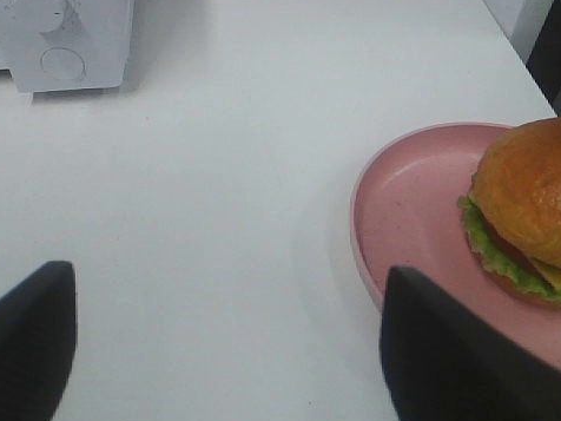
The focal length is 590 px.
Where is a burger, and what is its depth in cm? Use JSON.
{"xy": [545, 210], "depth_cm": 33.7}
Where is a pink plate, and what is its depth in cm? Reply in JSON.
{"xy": [409, 215], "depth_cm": 42.2}
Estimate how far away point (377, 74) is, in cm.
52.5
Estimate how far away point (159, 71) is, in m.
0.543
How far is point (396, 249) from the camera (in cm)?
40.4
